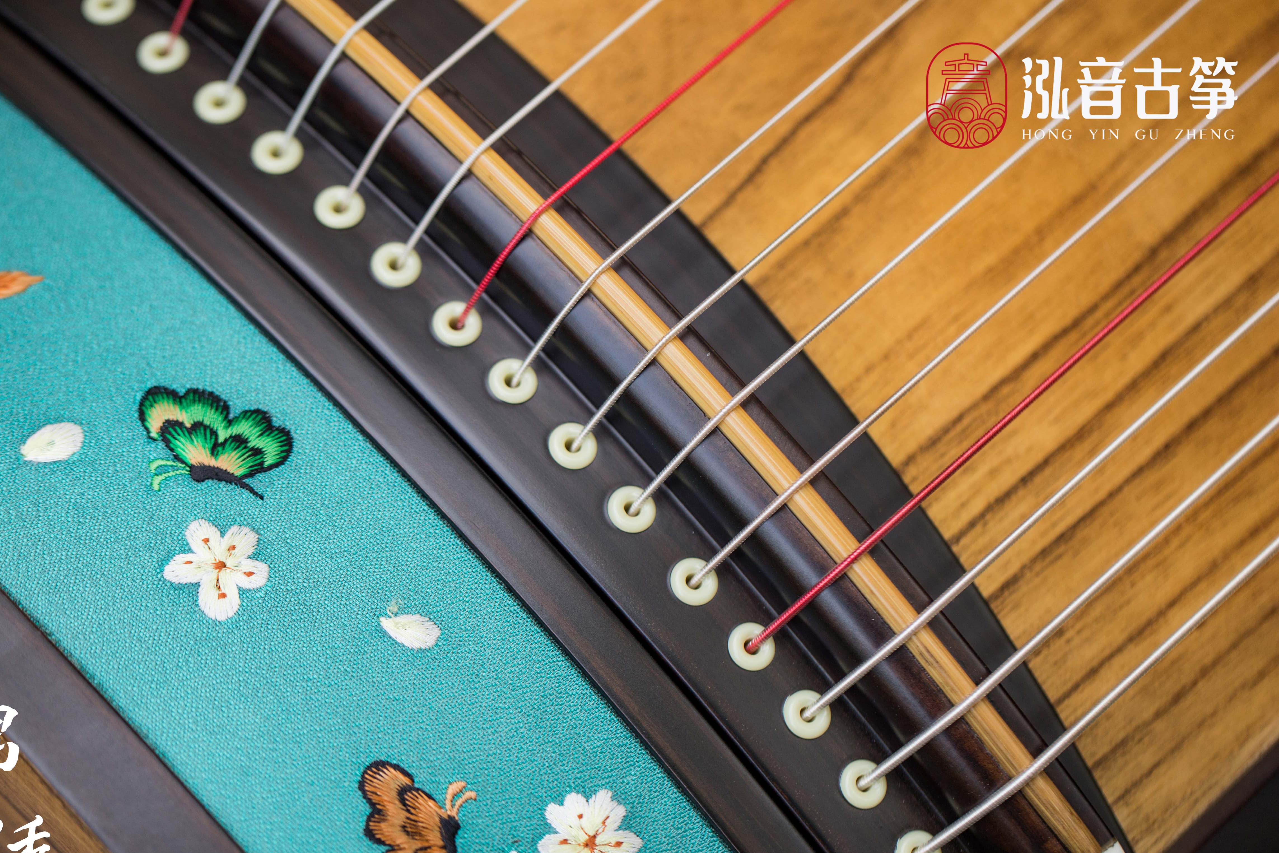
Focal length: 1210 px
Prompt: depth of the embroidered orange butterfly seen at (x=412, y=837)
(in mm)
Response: The range from the camera to the embroidered orange butterfly seen at (x=412, y=837) is 215 mm.

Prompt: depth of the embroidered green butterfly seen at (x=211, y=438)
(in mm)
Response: The range from the camera to the embroidered green butterfly seen at (x=211, y=438) is 230 mm.

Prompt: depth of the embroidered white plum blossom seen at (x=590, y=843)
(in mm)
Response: The range from the camera to the embroidered white plum blossom seen at (x=590, y=843) is 219 mm.

